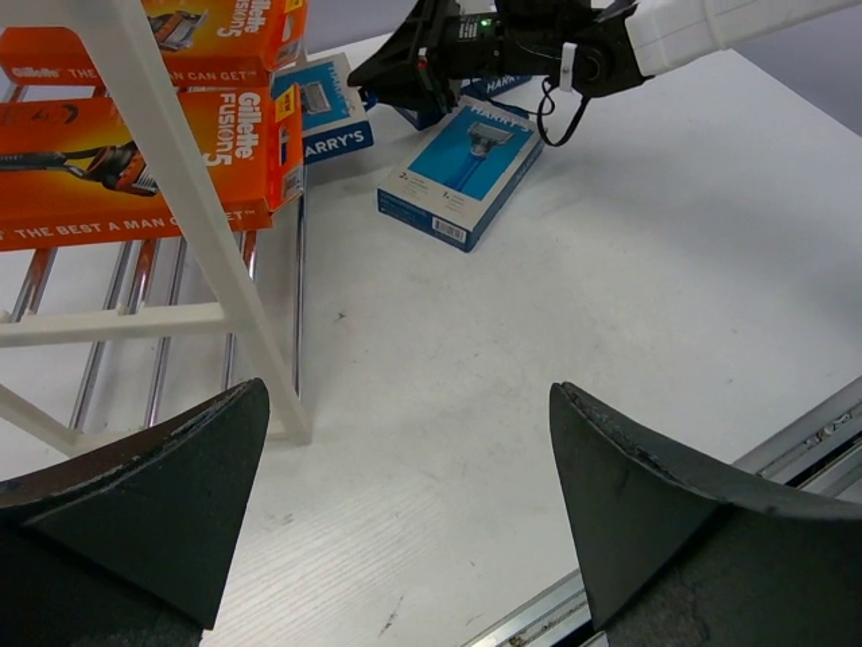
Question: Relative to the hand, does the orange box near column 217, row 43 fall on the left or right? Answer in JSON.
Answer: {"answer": "left"}

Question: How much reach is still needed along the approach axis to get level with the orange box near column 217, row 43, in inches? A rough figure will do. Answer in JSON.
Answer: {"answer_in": 12}

